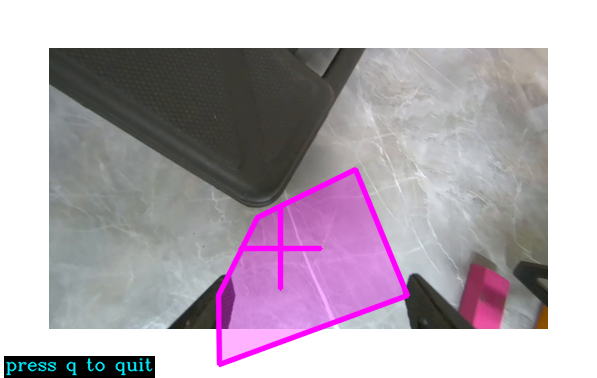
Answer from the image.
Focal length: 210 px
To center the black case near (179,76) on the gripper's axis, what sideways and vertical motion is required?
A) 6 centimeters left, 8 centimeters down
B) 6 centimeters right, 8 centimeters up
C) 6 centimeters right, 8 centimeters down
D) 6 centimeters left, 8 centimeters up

D

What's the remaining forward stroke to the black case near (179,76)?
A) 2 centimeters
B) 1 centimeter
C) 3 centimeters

C

